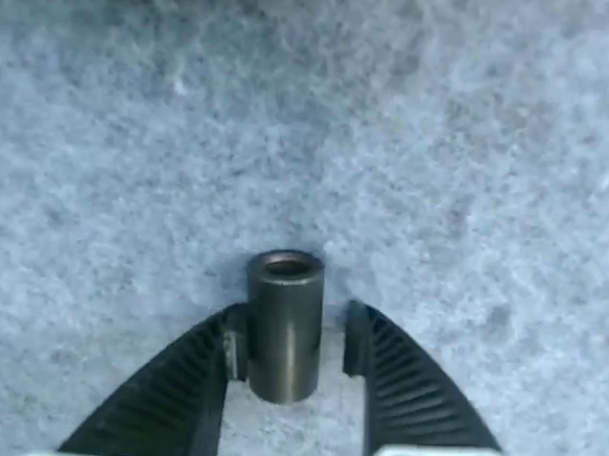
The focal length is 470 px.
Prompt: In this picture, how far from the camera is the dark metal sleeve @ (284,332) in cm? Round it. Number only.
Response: 11

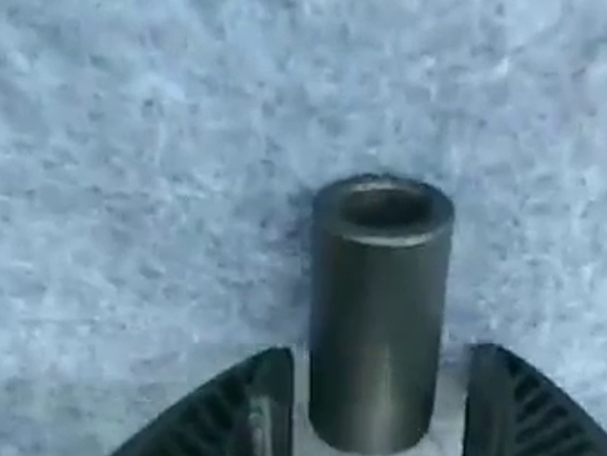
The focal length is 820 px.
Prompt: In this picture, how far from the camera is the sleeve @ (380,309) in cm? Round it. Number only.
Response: 10

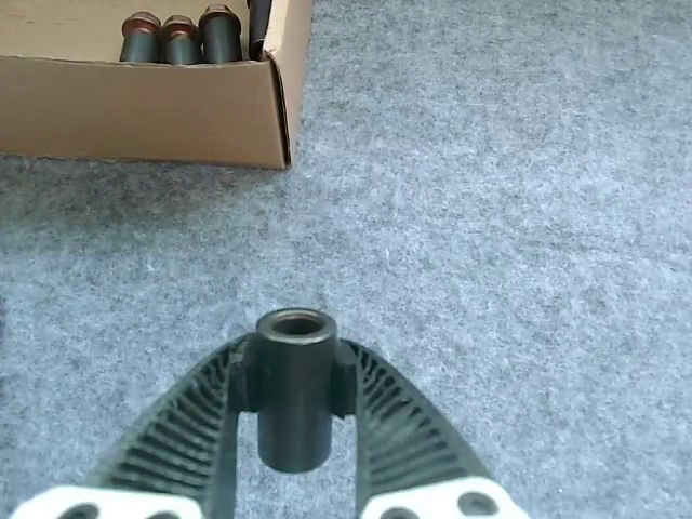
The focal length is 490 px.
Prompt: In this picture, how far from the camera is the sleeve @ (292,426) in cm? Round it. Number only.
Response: 11

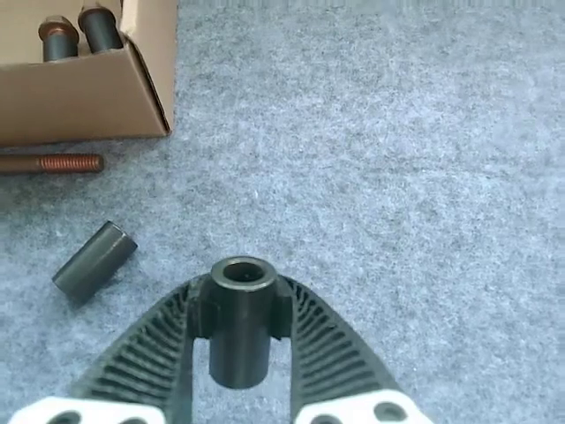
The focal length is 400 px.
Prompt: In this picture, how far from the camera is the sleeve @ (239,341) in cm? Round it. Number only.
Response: 11

